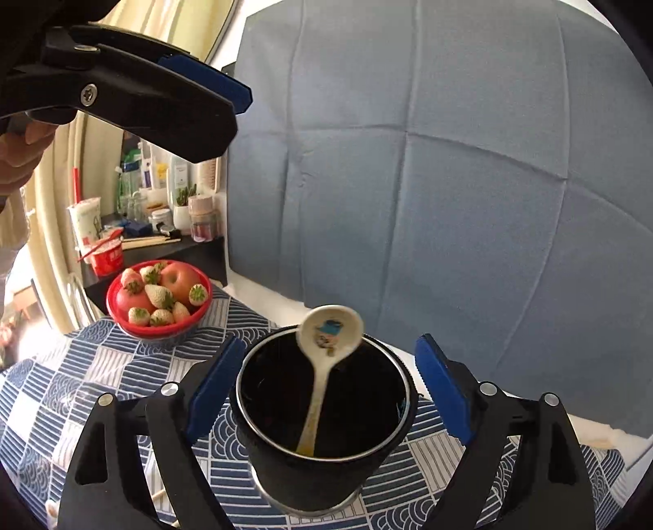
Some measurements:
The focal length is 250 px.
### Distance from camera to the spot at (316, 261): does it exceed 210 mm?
yes

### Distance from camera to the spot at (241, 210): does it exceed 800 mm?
no

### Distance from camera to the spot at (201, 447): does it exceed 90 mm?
yes

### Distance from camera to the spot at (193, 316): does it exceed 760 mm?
no

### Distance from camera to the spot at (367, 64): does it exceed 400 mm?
no

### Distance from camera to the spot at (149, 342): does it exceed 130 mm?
yes

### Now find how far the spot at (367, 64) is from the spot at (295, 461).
411 mm

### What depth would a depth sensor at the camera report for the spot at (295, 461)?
88 mm

